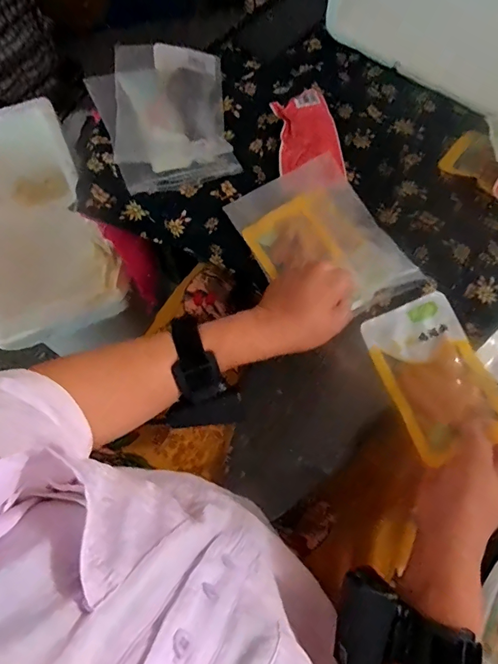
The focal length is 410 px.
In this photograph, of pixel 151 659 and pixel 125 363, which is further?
pixel 125 363

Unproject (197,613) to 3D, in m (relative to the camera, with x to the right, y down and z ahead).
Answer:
(-0.028, 0.152, 0.222)

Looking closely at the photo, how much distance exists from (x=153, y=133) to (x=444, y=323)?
39.3 cm

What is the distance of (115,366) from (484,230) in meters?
0.420

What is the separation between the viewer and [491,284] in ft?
1.427

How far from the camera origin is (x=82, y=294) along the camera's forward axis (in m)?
0.637

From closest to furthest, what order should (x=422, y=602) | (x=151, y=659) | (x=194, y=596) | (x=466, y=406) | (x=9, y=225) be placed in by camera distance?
(x=151, y=659)
(x=194, y=596)
(x=422, y=602)
(x=466, y=406)
(x=9, y=225)

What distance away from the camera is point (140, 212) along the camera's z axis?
0.509 m

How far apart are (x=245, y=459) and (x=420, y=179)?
60.0cm

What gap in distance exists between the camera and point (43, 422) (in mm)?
252

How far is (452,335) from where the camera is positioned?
1.229ft

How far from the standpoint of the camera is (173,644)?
19.5 centimetres

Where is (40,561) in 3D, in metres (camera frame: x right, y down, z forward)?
(-0.098, 0.108, 0.193)

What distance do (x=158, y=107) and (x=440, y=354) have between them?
0.434 meters

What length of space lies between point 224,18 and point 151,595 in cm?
166.7

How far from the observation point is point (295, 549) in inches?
16.32

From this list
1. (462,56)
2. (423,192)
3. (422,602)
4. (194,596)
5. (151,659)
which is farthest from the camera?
(462,56)

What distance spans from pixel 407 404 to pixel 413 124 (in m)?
0.371

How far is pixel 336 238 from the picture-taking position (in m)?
0.439

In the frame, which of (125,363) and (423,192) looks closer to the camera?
(125,363)

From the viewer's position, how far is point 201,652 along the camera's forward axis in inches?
7.98

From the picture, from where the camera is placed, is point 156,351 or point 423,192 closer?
point 156,351

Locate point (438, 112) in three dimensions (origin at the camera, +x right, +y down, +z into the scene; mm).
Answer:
(244, -282, 529)
